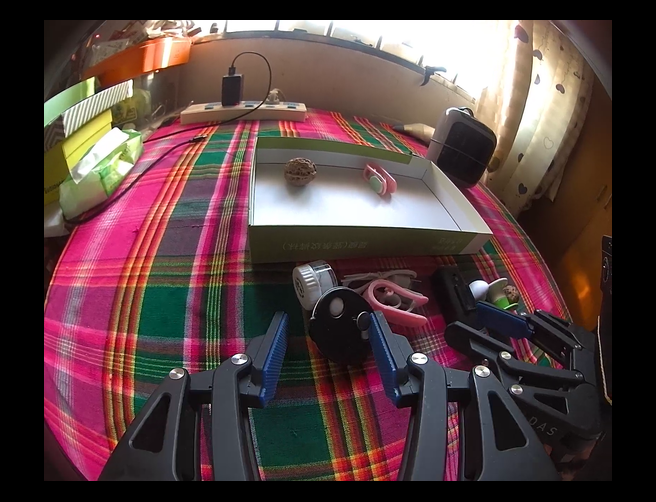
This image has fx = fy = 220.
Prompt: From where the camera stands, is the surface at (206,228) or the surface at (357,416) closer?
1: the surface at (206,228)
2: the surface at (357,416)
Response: 2

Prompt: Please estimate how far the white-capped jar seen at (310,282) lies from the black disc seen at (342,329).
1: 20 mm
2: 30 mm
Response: 2

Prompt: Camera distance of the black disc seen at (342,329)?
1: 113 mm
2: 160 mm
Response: 1

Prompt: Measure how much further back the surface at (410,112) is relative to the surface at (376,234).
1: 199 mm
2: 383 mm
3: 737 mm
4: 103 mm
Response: 2

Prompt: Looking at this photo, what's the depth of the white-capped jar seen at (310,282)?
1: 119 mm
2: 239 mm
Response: 1

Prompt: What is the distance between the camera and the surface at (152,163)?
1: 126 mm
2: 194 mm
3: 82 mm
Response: 2

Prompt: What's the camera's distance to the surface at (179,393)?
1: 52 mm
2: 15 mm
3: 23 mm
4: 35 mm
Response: 1

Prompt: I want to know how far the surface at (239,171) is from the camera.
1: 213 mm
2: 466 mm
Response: 1

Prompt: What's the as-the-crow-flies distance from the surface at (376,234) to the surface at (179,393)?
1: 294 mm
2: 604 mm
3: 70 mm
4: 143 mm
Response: 4

